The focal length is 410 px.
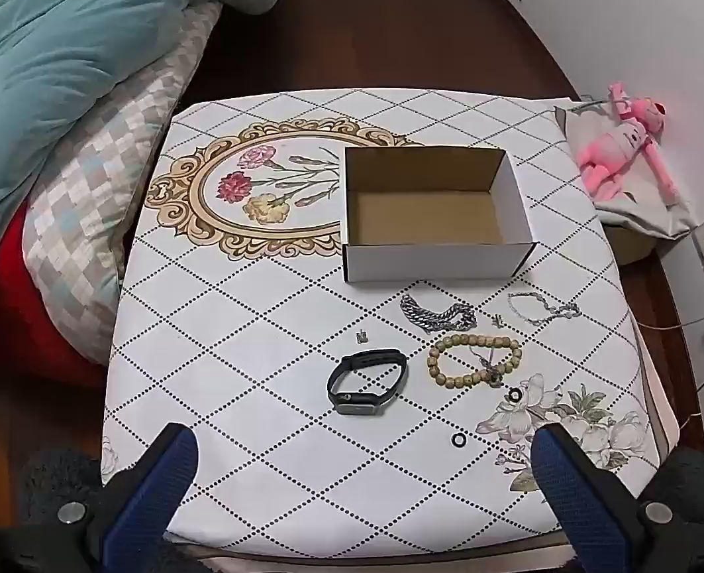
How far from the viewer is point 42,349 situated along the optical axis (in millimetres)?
467

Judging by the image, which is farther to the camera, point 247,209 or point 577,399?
point 247,209

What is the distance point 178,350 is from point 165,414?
6.5 centimetres

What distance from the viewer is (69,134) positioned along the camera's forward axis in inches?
18.22

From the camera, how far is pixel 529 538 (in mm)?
298

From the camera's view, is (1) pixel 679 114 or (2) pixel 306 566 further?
(1) pixel 679 114

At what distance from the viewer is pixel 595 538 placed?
66 mm

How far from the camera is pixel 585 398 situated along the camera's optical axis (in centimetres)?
34.6

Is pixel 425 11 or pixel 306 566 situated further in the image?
pixel 425 11

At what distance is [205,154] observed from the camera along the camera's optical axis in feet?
1.58

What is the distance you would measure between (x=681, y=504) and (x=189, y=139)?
0.74m

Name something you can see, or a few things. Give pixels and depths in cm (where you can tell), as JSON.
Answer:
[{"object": "beaded bracelet", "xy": [475, 361]}, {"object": "open empty cardboard box", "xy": [428, 215], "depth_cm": 43.2}, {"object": "pink plush toy", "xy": [627, 142], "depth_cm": 74.6}, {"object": "black smart band", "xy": [367, 382]}, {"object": "thin silver bracelet", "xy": [542, 310]}, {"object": "table", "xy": [240, 387], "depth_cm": 35.6}]

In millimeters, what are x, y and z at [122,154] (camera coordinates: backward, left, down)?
(-476, 316, -184)

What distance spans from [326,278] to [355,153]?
0.13 meters

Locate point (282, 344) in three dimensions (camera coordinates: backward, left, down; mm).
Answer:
(-374, 65, 54)

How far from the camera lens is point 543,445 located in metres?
0.10

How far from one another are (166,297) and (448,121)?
41.1cm

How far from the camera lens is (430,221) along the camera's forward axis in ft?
1.41
